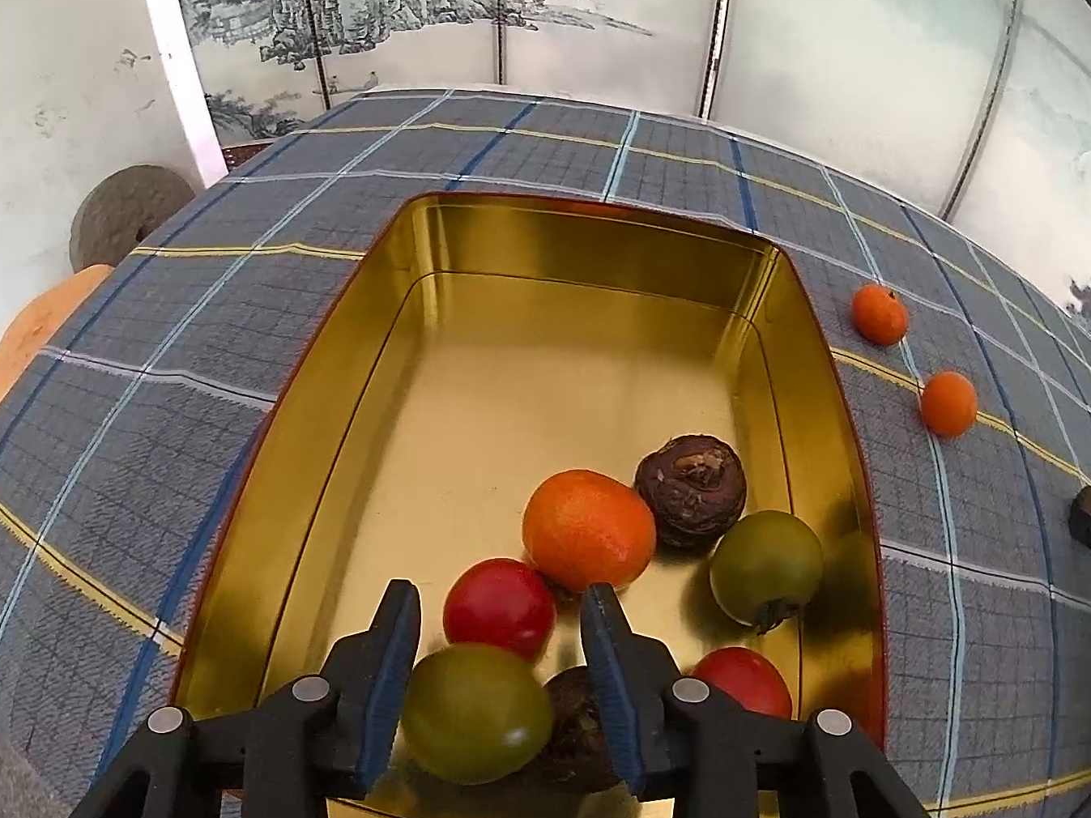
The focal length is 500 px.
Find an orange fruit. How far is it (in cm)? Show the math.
Pixel: (586, 529)
Opposite edges: (528, 502), (648, 562)
Span in the image = sqrt((648 - 528)^2 + (562 - 502)^2) = 134 px
Actual span: about 3.8 cm
Depth = focal length * actual span / span in the image = 500 * 3.8 / 134 = 14.2 cm
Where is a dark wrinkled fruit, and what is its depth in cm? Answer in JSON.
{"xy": [573, 762], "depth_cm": 10.6}
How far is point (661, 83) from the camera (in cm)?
64.8
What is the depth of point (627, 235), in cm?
20.3
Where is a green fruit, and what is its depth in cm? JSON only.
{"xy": [479, 715], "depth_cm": 9.8}
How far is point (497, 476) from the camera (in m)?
0.178
